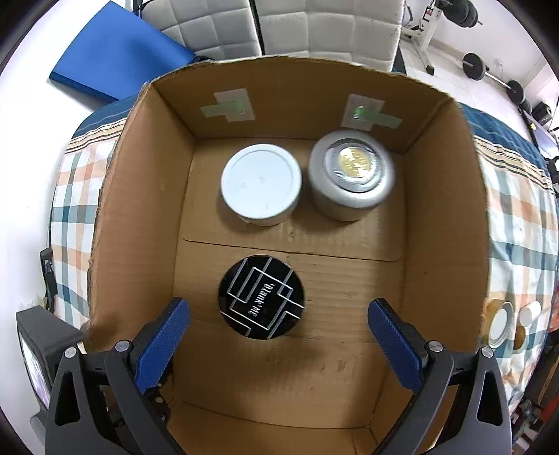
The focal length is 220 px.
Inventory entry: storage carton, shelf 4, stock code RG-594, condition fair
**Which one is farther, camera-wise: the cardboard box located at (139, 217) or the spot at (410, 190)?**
The spot at (410, 190).

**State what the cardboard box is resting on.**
The cardboard box is resting on a plaid cloth.

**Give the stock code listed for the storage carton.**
RG-594

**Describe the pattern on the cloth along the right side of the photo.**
Plaid checks

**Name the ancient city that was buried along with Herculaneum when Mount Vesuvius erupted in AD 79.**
Pompeii was buried along with Herculaneum in that eruption.

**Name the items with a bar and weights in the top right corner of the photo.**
Dumbbells

